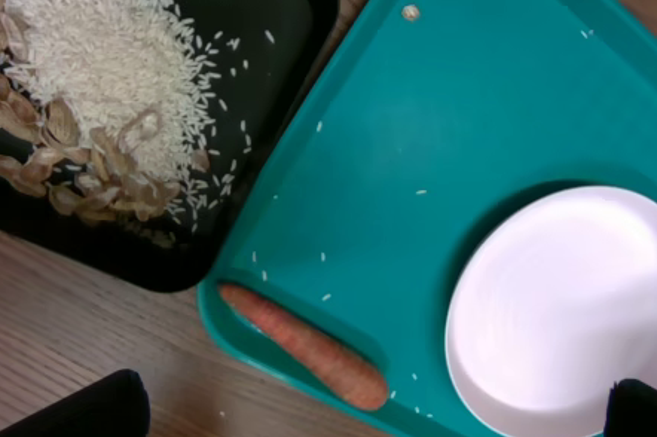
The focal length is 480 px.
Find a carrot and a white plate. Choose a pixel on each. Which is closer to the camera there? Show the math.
Carrot: pixel (345, 373), depth ≈ 29.5 cm
White plate: pixel (574, 315), depth ≈ 34.1 cm
Comparison: 29.5 < 34.1
Closer to the camera: carrot
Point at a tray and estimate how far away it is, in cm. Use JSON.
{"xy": [491, 104], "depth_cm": 29.4}
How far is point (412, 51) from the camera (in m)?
0.278
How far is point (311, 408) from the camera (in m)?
0.326
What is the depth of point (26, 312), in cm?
27.7
